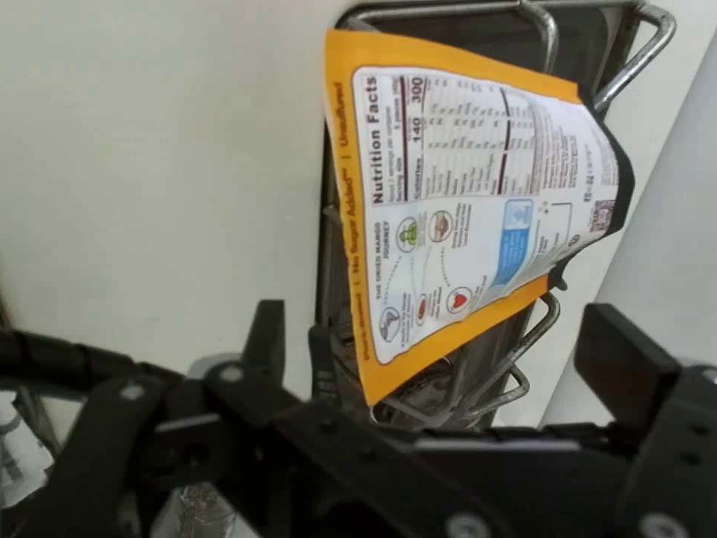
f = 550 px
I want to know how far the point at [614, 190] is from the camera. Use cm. 29.8
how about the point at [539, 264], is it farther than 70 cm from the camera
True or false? False.
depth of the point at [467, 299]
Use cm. 26.3
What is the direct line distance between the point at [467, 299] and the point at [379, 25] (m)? 0.138
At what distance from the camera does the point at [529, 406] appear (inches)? 23.9
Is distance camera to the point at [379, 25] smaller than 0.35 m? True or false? True.
